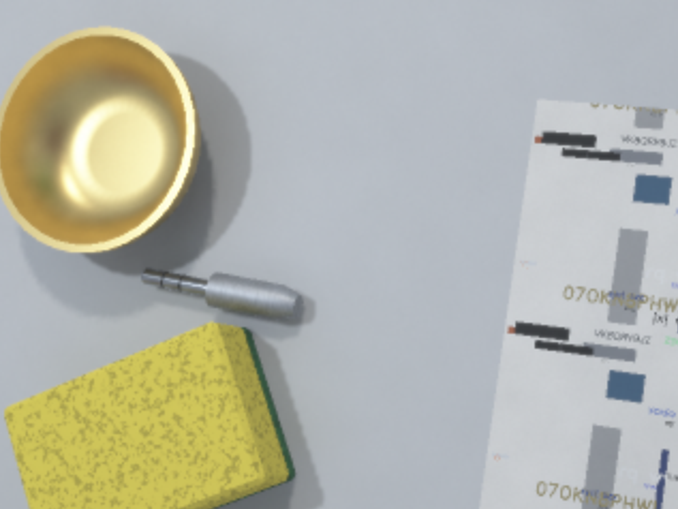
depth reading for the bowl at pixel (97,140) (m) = 0.49
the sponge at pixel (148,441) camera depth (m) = 0.44
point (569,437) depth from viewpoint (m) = 0.42
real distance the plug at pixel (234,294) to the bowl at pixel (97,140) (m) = 0.09
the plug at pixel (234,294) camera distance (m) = 0.45
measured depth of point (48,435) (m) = 0.45
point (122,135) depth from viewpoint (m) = 0.49
